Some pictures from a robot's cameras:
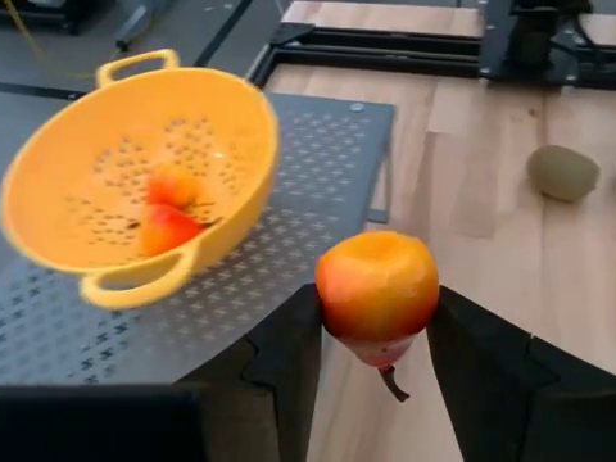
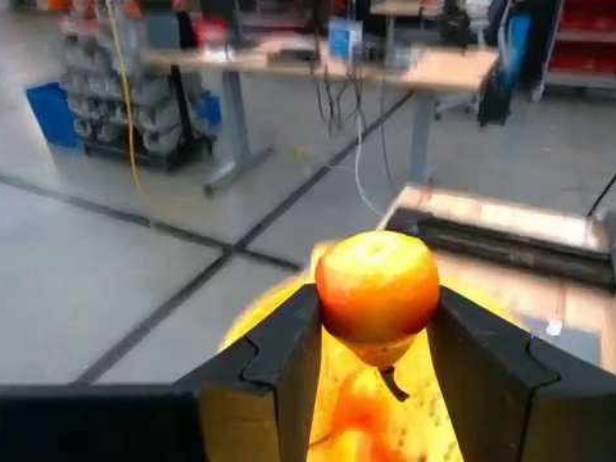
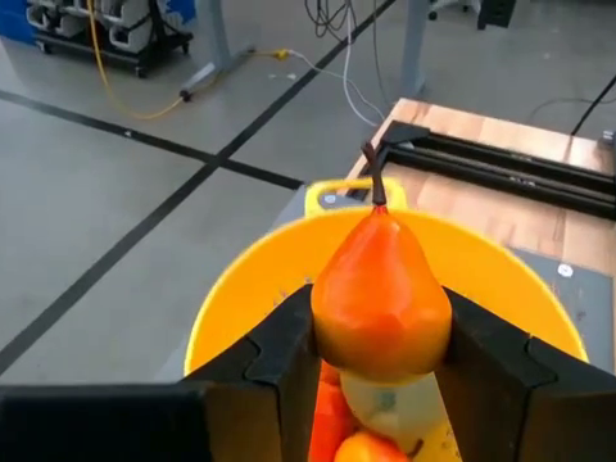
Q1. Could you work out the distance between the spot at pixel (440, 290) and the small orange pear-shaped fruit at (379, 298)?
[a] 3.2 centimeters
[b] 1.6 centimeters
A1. b

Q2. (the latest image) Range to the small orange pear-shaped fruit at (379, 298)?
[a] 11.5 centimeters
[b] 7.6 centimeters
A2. b

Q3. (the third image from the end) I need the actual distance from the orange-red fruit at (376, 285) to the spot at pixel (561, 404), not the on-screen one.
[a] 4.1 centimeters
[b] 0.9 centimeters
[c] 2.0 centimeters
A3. a

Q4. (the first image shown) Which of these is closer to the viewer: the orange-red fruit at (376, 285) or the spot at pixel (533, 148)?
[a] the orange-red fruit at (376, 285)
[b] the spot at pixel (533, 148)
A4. a

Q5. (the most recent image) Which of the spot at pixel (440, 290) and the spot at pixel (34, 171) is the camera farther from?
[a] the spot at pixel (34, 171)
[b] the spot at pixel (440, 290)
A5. a

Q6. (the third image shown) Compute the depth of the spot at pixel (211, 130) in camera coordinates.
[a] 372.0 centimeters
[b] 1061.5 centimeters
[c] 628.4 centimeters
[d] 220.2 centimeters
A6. d

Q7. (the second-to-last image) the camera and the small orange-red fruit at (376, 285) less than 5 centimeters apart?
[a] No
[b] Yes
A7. a

